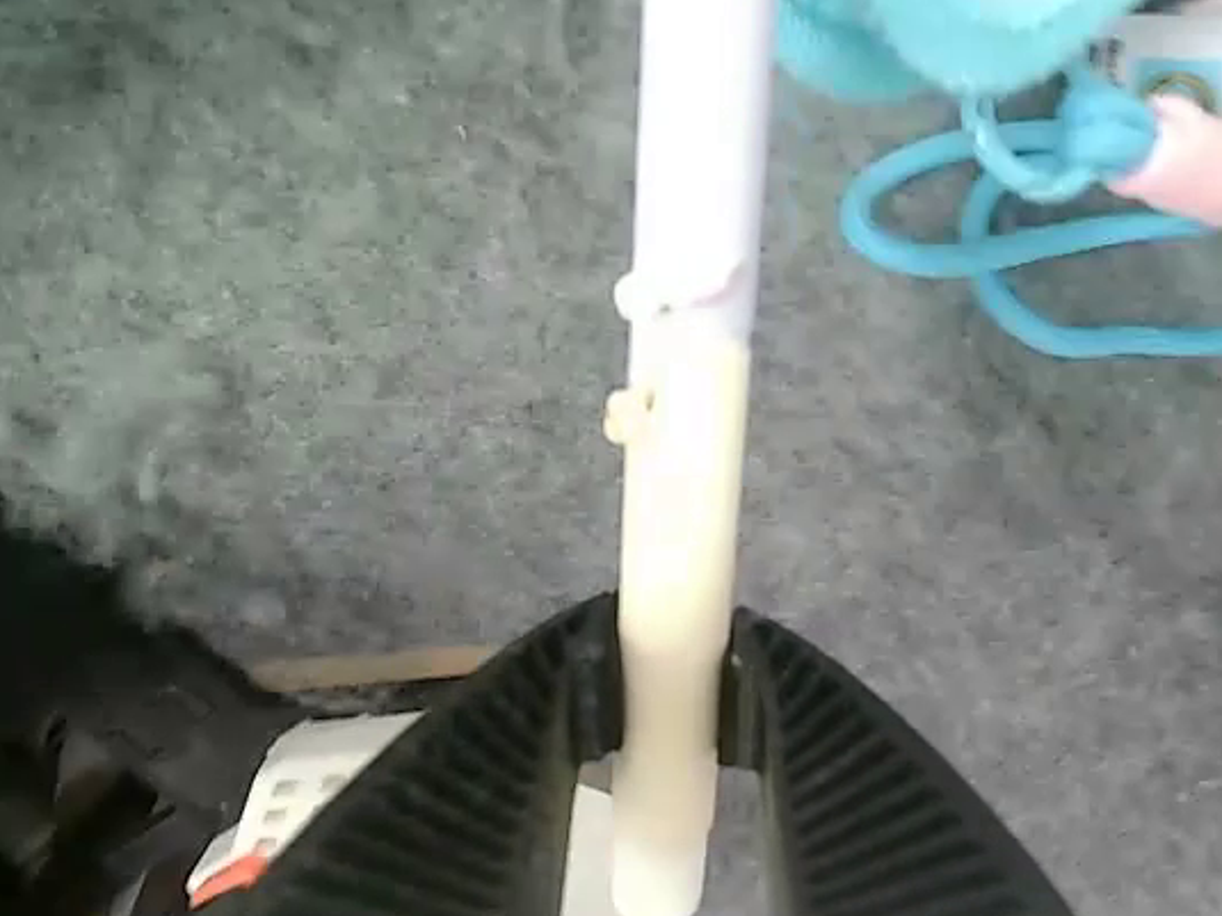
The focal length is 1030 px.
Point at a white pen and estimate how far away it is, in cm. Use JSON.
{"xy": [697, 266], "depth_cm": 10.8}
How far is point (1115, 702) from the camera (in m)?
0.242
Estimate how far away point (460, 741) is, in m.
0.101
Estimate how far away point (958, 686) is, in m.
0.240
